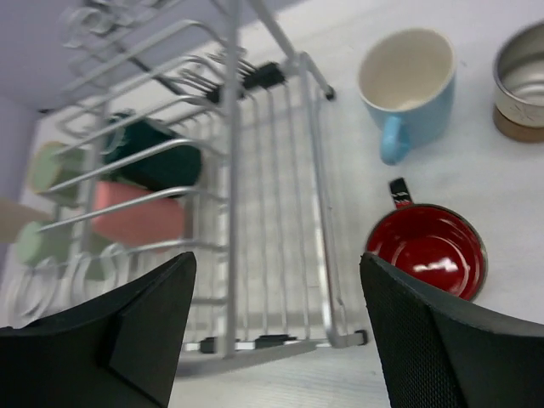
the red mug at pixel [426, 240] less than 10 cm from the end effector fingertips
nope

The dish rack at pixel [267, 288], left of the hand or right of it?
left

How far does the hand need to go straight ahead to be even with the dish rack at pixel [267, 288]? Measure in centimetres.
10.4 cm

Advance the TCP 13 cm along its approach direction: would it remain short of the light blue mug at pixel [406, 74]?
yep

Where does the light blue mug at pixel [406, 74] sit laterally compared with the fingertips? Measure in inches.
right 4.6 in

